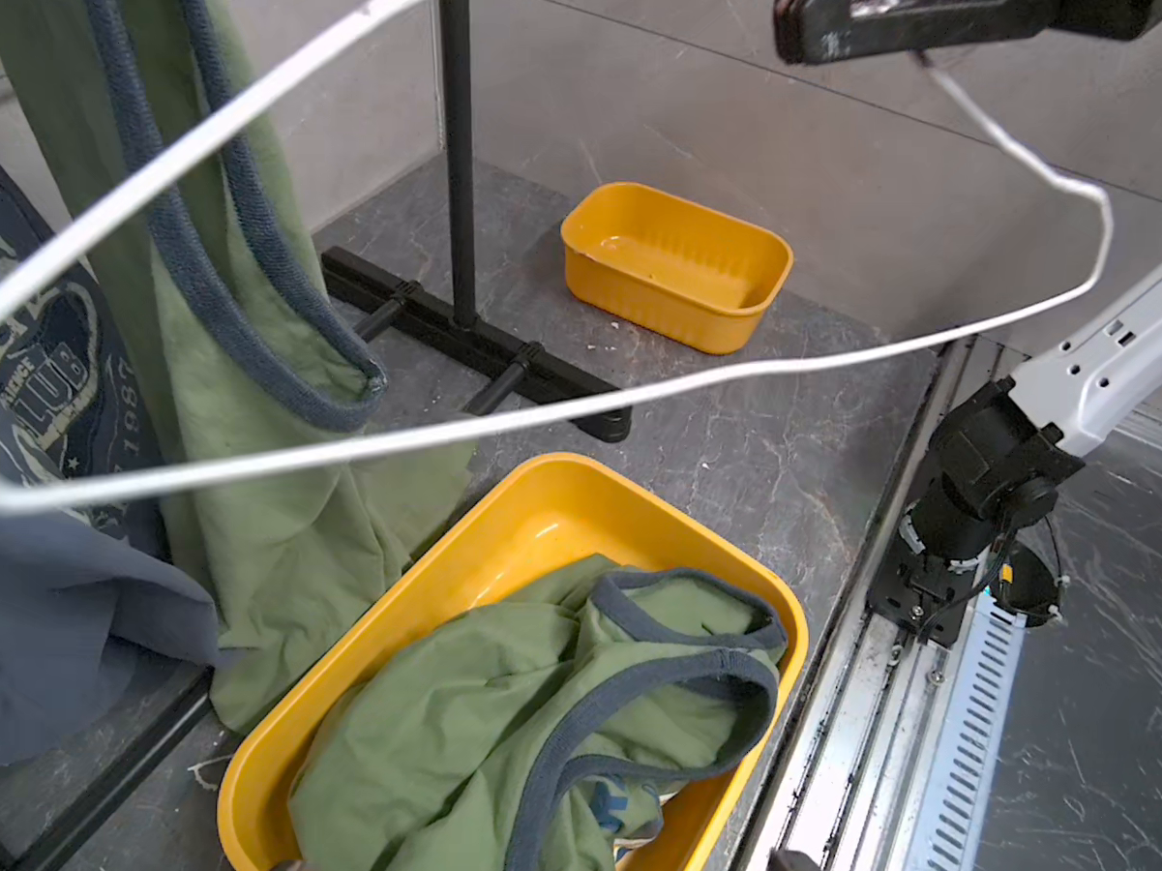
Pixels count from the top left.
camera depth of the small bin at (667, 260) (meters): 0.800
the small bin at (667, 260) end-to-end length (meters): 0.252
estimated depth of the yellow tray at (563, 511) (meters): 0.547
